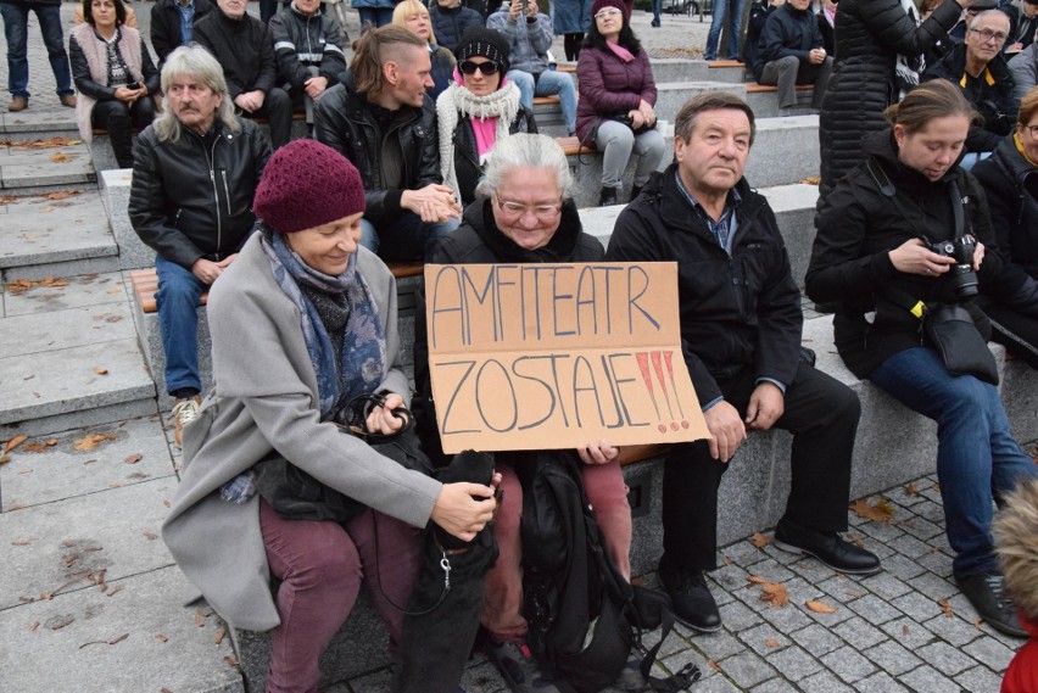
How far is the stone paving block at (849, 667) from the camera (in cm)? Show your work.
Endpoints: (832, 651), (864, 678)
Actual span ≈ 14.0 cm
Span in pixels = sqrt((864 - 832)^2 + (678 - 651)^2) = 42 px
Focal length ≈ 890 px
Depth = focal length * actual span / span in pixels = 890 * 14.0 / 42 = 296.7 cm
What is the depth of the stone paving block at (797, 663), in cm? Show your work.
Endpoints: (766, 658), (821, 667)
Actual span ≈ 19.2 cm
Span in pixels = sqrt((821 - 766)^2 + (667 - 658)^2) = 56 px
Depth = focal length * actual span / span in pixels = 890 * 19.2 / 56 = 305.1 cm
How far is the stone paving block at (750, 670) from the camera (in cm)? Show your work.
Endpoints: (728, 678), (763, 660)
Actual span ≈ 13.4 cm
Span in pixels = sqrt((763 - 728)^2 + (678 - 660)^2) = 39 px
Depth = focal length * actual span / span in pixels = 890 * 13.4 / 39 = 305.8 cm
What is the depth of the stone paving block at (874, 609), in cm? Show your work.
Endpoints: (847, 604), (901, 613)
Actual span ≈ 20.4 cm
Span in pixels = sqrt((901 - 847)^2 + (613 - 604)^2) = 55 px
Depth = focal length * actual span / span in pixels = 890 * 20.4 / 55 = 330.1 cm
